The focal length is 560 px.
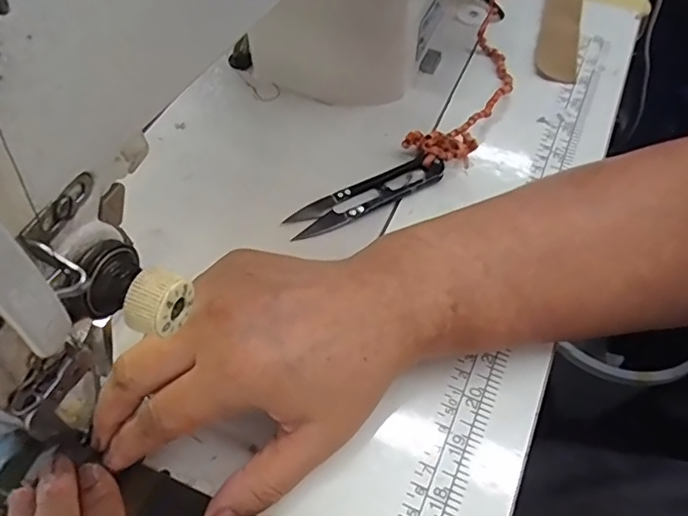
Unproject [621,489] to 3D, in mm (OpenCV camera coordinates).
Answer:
(200, 167, 403)

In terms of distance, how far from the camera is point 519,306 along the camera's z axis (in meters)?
0.254

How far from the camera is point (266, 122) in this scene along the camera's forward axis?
378 millimetres

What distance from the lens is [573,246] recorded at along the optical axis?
10.26 inches

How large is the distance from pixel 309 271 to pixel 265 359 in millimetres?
51

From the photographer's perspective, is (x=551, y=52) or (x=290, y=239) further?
(x=551, y=52)

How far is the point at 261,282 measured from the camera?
9.71 inches

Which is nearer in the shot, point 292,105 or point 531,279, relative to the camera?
point 531,279

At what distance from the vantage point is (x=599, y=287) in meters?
0.258

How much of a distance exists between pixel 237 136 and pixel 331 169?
2.86 inches

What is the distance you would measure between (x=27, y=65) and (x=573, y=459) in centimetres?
43.5

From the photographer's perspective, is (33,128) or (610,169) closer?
(33,128)

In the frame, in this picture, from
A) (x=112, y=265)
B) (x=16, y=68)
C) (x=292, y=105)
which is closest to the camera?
(x=16, y=68)

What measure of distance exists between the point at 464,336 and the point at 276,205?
0.484 ft

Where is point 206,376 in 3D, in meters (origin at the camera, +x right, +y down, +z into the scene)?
(-0.054, 0.047, 0.220)

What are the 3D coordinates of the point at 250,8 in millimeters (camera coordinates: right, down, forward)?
(-31, -83, 186)

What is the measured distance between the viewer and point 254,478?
23.4cm

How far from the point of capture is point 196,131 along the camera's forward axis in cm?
37.6

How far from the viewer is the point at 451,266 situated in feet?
0.817

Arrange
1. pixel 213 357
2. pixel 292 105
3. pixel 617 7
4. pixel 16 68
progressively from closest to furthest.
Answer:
pixel 16 68, pixel 213 357, pixel 292 105, pixel 617 7

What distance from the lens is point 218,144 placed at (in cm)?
37.1

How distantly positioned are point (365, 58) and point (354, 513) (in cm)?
27.6

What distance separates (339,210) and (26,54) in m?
0.222
